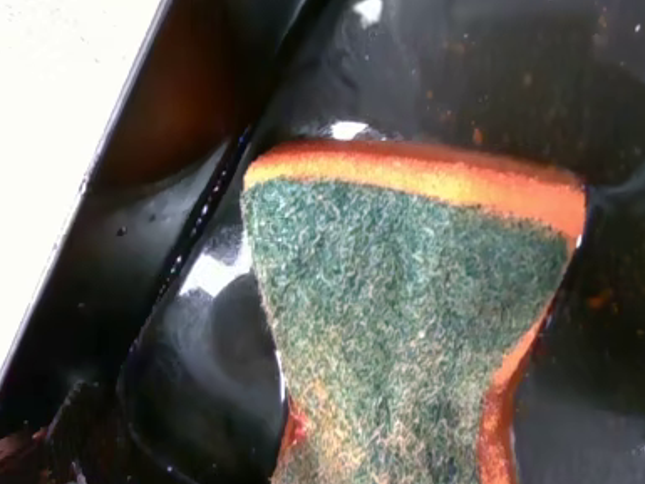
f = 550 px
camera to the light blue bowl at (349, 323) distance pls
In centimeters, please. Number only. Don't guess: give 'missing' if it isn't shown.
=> missing
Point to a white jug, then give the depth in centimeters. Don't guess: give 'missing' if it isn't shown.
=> missing
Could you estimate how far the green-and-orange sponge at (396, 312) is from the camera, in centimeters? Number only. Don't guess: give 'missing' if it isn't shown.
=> 9.2
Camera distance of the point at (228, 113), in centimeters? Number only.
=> 10.9
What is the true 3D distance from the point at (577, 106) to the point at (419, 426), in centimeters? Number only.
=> 6.5
